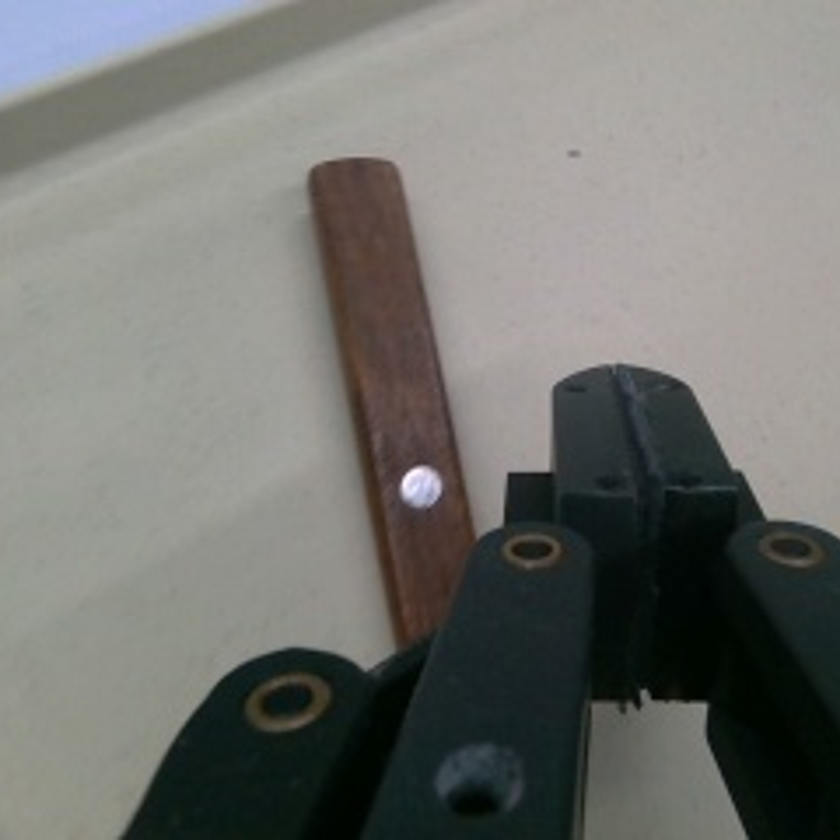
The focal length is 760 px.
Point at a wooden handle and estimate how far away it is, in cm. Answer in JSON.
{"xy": [393, 411], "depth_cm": 11.9}
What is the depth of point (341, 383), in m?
0.13
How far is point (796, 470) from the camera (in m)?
0.14
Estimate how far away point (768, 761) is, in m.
0.07
